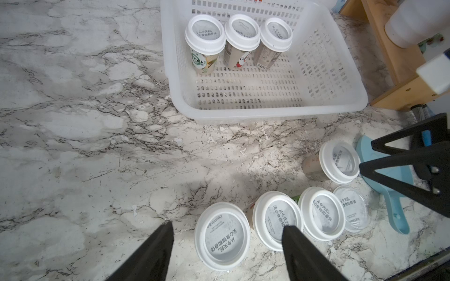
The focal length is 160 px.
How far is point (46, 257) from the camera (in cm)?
20.5
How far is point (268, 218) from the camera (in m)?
0.22
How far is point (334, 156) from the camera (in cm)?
27.5
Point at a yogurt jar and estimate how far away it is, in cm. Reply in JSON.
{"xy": [204, 32], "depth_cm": 27.7}
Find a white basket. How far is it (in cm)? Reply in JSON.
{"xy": [311, 84], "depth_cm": 35.7}
